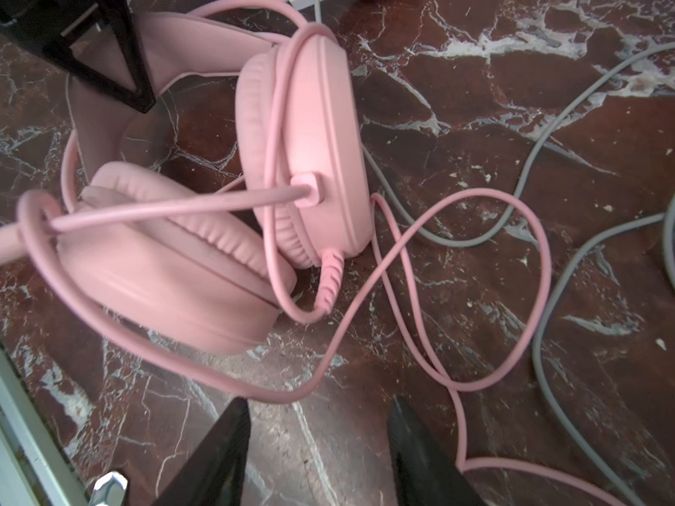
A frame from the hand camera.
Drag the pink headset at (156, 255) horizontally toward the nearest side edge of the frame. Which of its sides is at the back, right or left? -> Right
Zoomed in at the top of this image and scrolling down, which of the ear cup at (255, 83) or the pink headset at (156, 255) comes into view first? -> The ear cup
